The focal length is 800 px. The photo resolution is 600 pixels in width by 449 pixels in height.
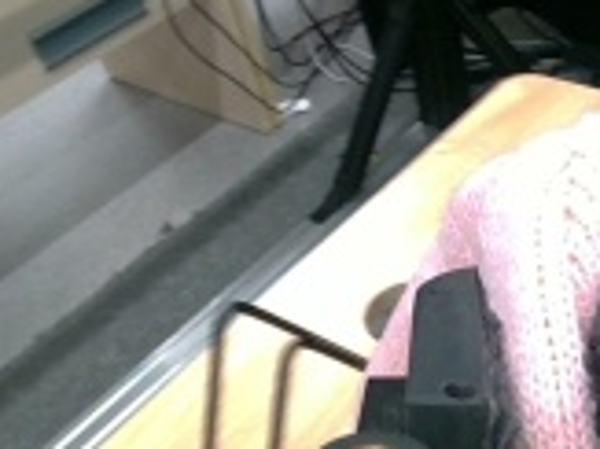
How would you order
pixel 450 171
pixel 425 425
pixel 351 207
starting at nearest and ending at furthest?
pixel 425 425
pixel 450 171
pixel 351 207

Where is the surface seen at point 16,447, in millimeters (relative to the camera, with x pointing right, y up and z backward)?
(-409, -331, -1248)

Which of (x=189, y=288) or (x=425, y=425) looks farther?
(x=189, y=288)

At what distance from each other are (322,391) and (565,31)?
4.187 feet

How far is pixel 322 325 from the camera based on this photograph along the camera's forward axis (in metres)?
0.460

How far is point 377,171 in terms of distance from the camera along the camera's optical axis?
1570 millimetres

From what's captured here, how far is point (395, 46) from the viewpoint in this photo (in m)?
1.395

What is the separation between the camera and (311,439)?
0.400 m

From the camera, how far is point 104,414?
49.03 inches

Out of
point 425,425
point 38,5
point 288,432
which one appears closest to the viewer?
point 425,425

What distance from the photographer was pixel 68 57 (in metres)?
1.408

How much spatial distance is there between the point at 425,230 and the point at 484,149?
89mm

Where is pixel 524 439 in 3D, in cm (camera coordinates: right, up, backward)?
(2.5, -2.4, -8.4)

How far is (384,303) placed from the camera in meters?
0.460

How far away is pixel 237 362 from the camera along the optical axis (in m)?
0.456

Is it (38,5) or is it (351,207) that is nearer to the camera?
(38,5)

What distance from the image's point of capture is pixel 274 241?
4.792 ft

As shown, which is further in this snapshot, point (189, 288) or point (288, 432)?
point (189, 288)

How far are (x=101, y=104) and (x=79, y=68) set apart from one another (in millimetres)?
555

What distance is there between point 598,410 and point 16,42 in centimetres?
137.1

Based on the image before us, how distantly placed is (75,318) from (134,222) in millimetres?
241

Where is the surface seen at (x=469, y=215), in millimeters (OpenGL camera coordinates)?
(24, 1, -112)

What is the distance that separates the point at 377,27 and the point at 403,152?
0.244 meters
